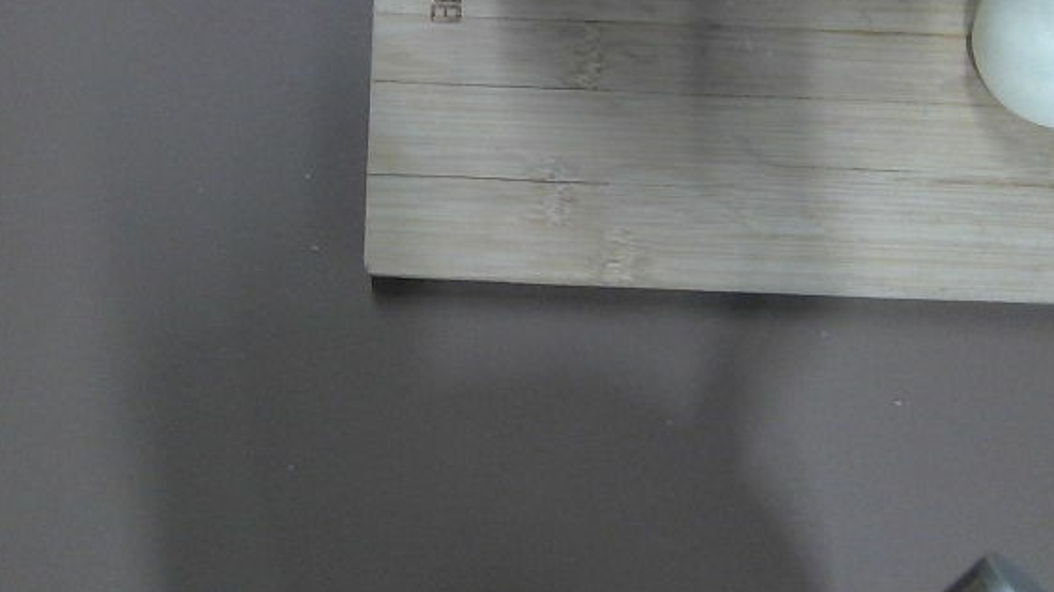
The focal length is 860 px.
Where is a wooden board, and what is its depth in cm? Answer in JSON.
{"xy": [679, 94], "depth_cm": 28.5}
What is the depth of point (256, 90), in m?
0.299
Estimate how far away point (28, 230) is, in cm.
30.4
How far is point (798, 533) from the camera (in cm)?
29.6
